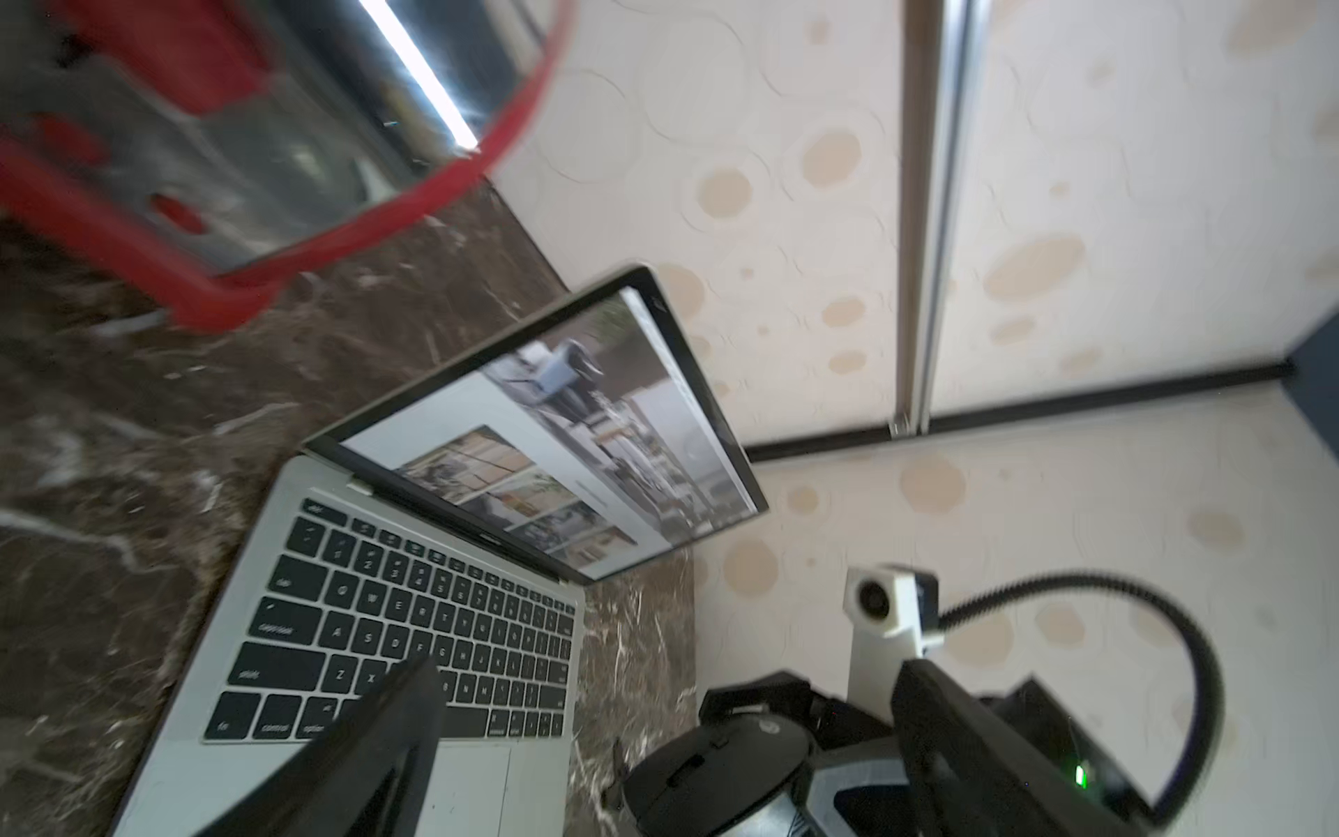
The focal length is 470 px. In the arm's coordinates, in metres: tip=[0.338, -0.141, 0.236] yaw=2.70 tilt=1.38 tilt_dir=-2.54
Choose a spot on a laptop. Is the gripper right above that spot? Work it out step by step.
Laptop: at (555, 460)
Where the gripper would land: (64, 700)
Offset right in the image: about 0.130 m
Offset up in the image: about 0.130 m
Image right, in the arm's axes = (cos(yaw), sin(yaw)) = (cos(2.70), sin(2.70)) = (-0.904, 0.427)
Image up, in the arm's axes = (-sin(yaw), cos(yaw)) = (-0.427, -0.904)
Move = offset right * image right + offset up * image up = 0.130 * (-0.904, 0.427) + 0.130 * (-0.427, -0.904) = (-0.173, -0.062) m
Target = tip + move = (0.338, -0.141) + (-0.173, -0.062) = (0.165, -0.203) m
Distance to move = sqrt((-0.173)^2 + (-0.062)^2) = 0.184 m
Lined up (within 0.02 m)? 0.184 >= 0.02, so no
